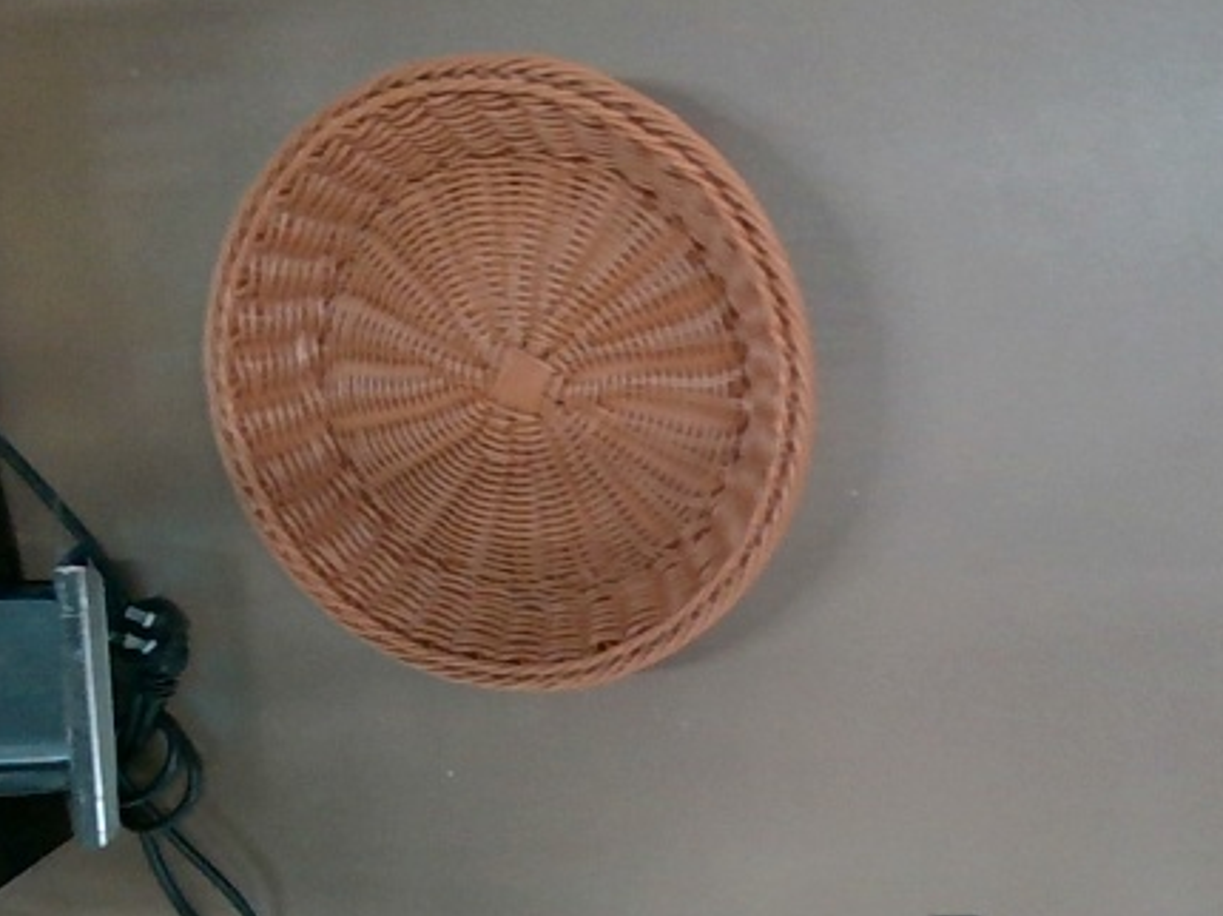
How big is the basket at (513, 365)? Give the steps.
Real span ≈ 28.9 cm
Edges: (509, 55), (509, 687)
Span in the image = 687 - 55 = 632 px
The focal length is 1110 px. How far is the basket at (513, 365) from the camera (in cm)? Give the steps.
Depth = focal length · real span / span in the image = 1110 · 28.9 / 632 = 50.8 cm
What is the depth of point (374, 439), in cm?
56.3
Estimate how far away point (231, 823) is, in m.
0.652
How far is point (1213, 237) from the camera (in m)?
0.508
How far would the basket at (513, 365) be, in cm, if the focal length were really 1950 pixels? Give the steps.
Depth = focal length · real span / span in the image = 1950 · 28.9 / 632 = 89.2 cm
